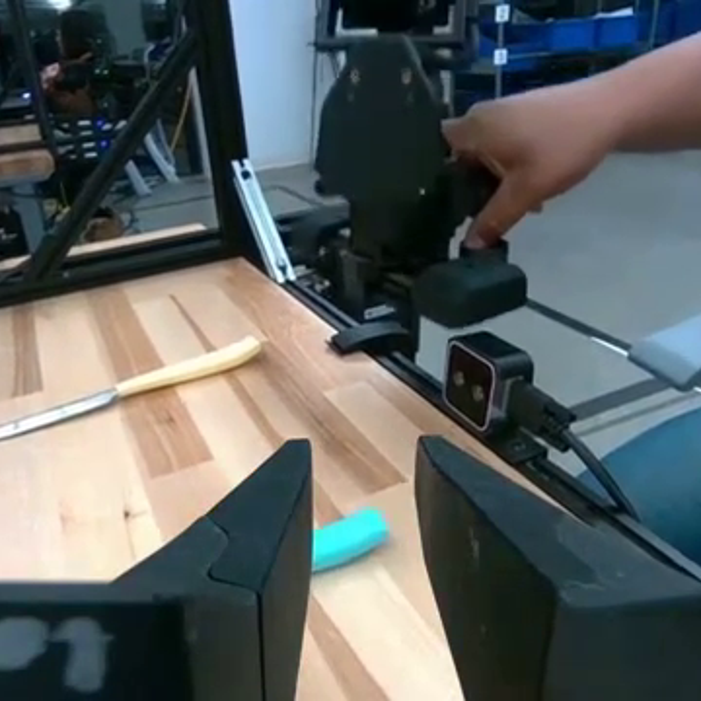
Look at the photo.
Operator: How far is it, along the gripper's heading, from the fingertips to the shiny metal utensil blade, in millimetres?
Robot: Around 298 mm
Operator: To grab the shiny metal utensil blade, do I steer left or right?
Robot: Left
